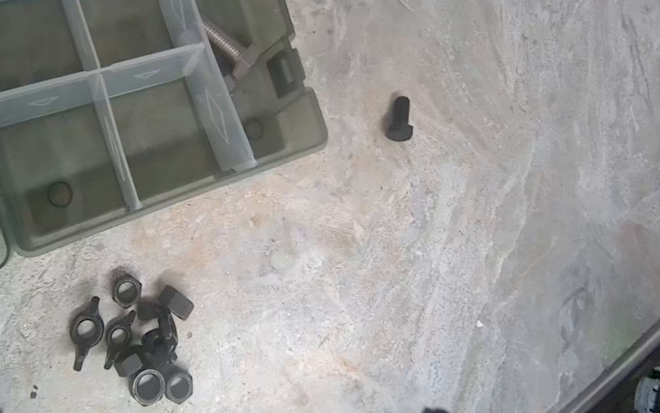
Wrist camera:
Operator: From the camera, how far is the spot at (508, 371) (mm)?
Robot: 431 millimeters
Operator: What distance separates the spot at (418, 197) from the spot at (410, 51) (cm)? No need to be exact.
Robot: 12 centimeters
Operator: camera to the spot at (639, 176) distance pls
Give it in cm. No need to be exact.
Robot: 54 centimeters
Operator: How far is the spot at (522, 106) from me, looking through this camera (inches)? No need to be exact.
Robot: 18 inches
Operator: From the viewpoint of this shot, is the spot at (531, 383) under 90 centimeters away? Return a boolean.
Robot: true
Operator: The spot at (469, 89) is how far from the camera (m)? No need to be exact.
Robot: 0.43 meters
